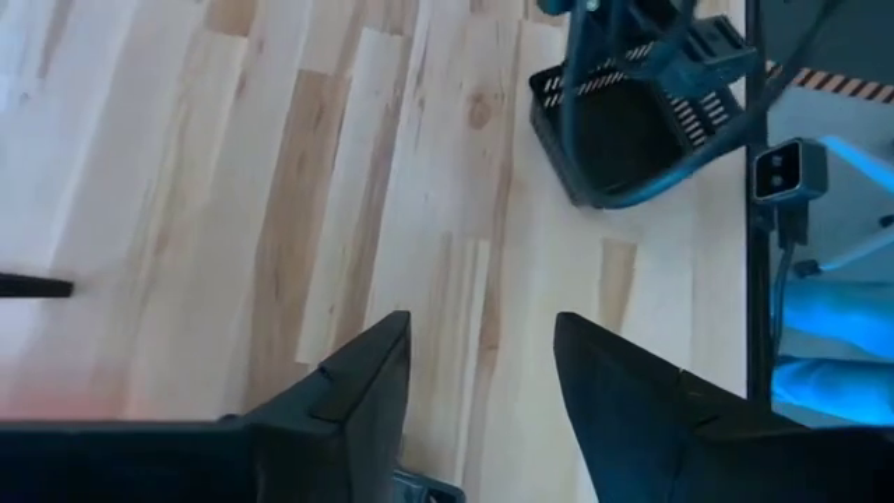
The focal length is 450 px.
the black basket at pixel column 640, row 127 above/below tool axis (wrist cam) (millimeters; positive means down): -27
lateral move to align with the black basket (millimeters; use signs: + is left): -152
forward gap from the gripper tips along the gripper's pointing direction to the black basket (millimeters): 304
